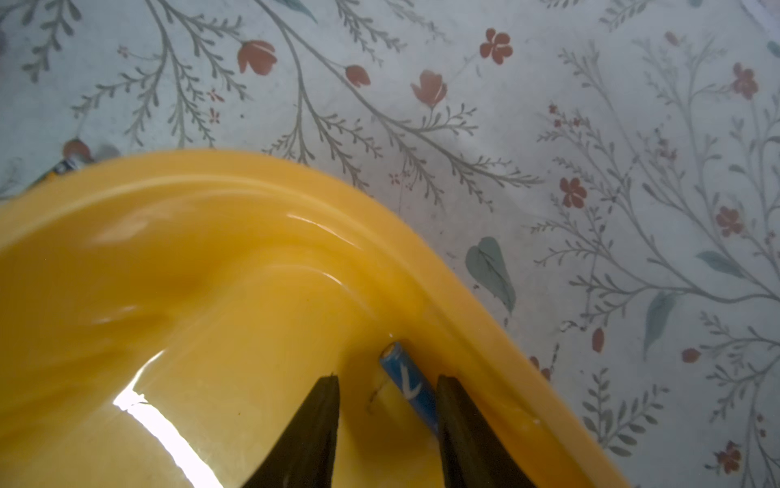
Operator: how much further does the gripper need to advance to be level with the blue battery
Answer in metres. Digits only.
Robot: 0.007
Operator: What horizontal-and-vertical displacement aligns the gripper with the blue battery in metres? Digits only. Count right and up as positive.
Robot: 0.005, 0.003
